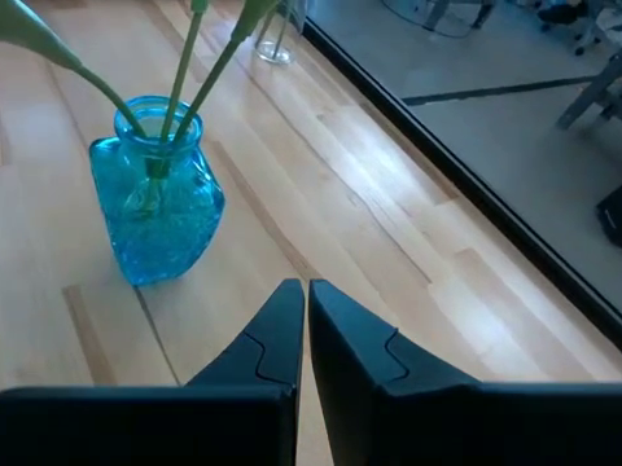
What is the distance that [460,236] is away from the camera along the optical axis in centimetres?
43.3

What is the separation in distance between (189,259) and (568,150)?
8.945ft

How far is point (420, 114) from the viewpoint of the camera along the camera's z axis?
2244 mm

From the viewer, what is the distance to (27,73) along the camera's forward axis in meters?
0.386

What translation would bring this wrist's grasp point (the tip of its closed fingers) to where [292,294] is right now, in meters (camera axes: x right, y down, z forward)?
(-0.005, -0.004, -0.016)

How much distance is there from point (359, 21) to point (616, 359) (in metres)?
2.798

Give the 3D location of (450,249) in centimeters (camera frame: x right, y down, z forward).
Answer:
(13.3, 1.5, 41.8)

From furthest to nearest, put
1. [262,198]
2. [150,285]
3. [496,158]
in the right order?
[496,158], [262,198], [150,285]

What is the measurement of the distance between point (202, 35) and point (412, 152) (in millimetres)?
304

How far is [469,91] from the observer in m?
2.598

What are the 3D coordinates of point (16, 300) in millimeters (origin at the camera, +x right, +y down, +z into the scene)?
(-191, 44, 255)

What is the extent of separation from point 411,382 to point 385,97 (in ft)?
1.687

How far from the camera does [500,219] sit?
45.8cm

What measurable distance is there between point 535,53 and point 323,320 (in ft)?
12.909

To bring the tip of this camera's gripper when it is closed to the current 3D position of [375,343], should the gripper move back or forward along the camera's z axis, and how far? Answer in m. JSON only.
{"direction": "back", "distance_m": 0.038}

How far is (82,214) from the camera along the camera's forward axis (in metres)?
0.310

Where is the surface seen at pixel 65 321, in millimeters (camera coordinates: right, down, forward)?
(-159, 58, 258)

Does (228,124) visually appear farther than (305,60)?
No

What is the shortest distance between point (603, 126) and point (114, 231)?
3335 millimetres

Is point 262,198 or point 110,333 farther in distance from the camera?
point 262,198

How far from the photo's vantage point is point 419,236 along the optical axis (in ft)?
1.359

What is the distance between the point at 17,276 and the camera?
265 mm

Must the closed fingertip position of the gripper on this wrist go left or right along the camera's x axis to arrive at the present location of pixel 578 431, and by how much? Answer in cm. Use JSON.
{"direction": "right", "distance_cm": 2.2}

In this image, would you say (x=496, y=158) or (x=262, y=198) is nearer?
(x=262, y=198)

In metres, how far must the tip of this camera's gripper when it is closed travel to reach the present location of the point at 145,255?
0.178

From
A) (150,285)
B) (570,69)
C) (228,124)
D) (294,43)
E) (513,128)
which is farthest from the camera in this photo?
(570,69)

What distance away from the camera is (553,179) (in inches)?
88.12
